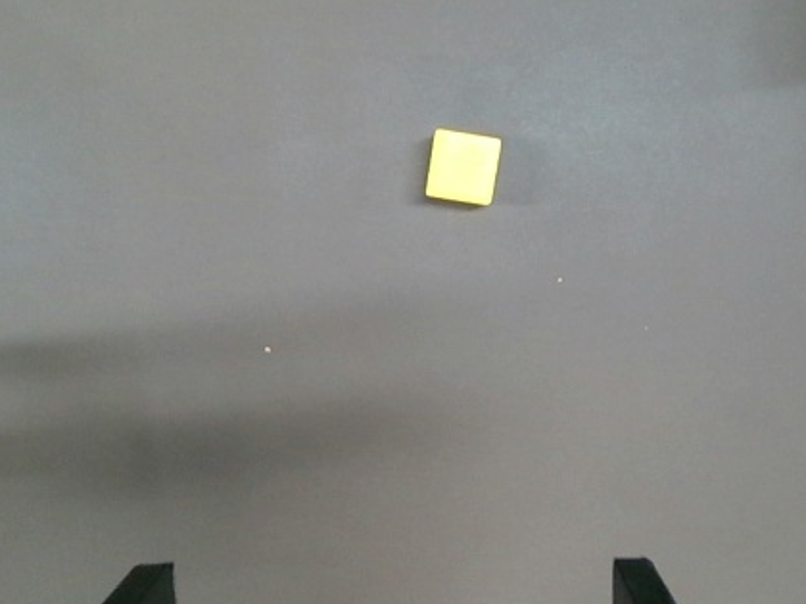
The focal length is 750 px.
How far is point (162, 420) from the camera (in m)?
0.622
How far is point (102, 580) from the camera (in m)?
0.644
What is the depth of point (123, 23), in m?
0.576
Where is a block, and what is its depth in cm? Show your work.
Location: (463, 165)
Endpoints: (427, 163), (497, 173)
Apparent span = √((497 - 427)² + (173 - 163)²) = 71 px
Actual span ≈ 5.1 cm
Distance = focal length · actual span / apparent span = 750 · 5.1 / 71 = 53.9 cm
